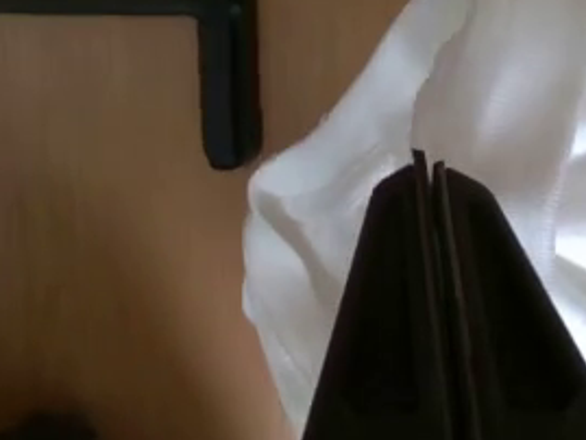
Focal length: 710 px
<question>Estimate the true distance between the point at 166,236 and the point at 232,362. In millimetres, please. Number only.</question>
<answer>125</answer>
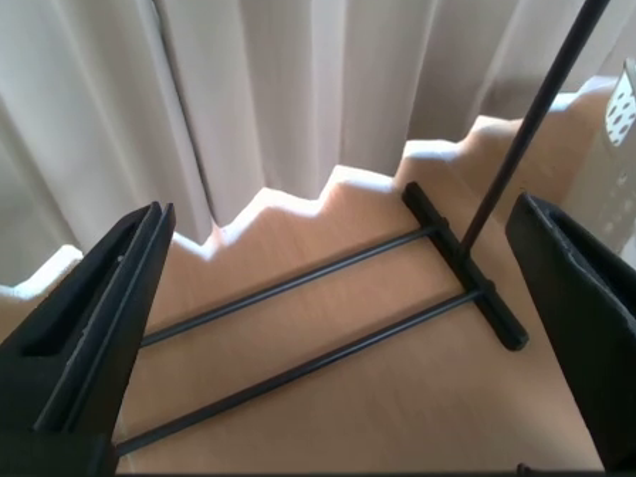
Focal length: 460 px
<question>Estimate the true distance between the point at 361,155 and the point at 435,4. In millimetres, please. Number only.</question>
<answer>353</answer>
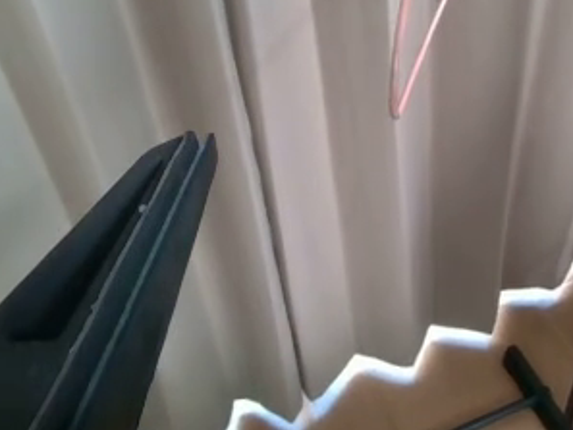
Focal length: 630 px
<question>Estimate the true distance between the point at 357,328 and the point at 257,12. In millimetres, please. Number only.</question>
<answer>730</answer>
